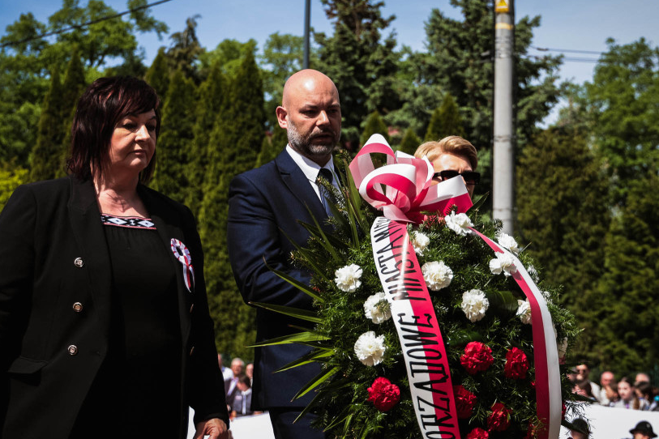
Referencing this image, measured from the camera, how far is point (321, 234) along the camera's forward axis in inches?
118

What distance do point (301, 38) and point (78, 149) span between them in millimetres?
53162

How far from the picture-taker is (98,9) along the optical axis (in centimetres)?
5112

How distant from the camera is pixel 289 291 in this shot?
10.2 feet

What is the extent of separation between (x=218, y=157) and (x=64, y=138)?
8.55 metres

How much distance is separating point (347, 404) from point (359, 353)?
0.68 feet

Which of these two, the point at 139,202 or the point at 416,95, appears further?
the point at 416,95

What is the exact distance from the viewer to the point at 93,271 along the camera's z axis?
2652 mm

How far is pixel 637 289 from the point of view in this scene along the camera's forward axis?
26.4 metres

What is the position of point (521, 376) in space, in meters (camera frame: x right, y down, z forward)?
(0.60, 0.49, 2.66)

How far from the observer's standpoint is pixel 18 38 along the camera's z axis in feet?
167

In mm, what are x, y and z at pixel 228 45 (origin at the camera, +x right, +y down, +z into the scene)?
(-6194, -10628, 52005)

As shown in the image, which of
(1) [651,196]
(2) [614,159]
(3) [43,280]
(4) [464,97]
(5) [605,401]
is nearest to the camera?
(3) [43,280]

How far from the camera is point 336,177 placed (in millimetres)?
3406

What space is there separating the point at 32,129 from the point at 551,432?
49.2m

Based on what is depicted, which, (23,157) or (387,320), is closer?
(387,320)

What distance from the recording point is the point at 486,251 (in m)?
2.90

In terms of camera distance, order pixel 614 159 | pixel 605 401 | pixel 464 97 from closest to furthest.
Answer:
pixel 605 401, pixel 464 97, pixel 614 159

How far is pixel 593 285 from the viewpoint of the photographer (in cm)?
2951

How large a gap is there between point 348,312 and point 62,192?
1024mm

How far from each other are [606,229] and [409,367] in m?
29.5

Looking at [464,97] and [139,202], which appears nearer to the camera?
[139,202]

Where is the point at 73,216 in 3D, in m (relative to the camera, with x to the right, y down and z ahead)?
(-0.83, -0.01, 2.75)
